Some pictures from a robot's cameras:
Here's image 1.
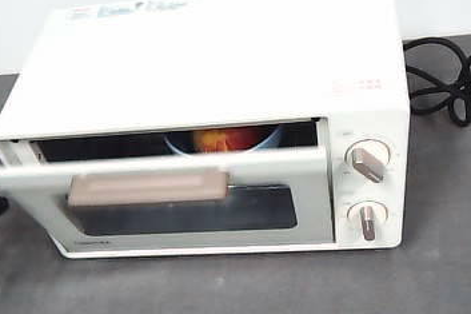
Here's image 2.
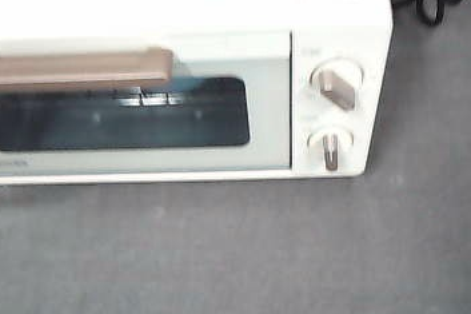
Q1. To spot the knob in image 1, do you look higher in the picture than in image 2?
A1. No

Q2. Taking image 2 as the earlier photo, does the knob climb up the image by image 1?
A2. No

